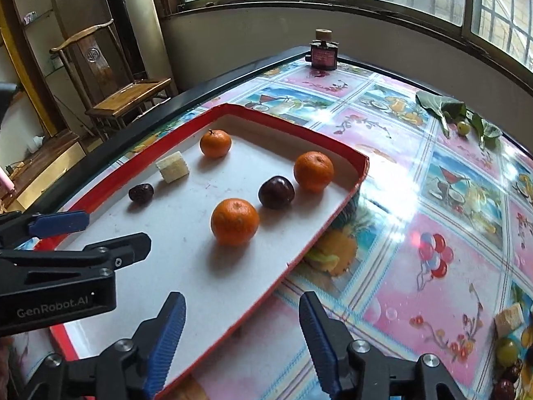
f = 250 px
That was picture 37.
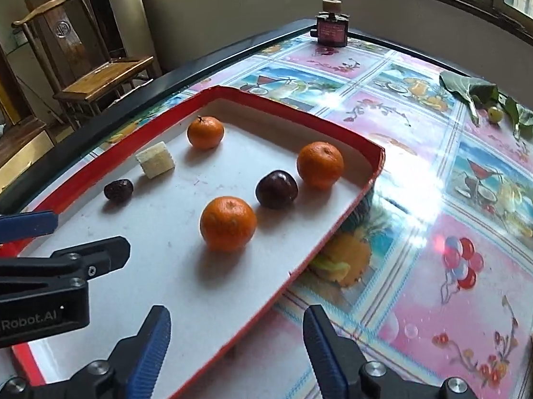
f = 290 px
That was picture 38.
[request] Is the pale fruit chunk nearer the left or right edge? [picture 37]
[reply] left
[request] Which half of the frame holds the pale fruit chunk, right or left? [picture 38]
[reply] left
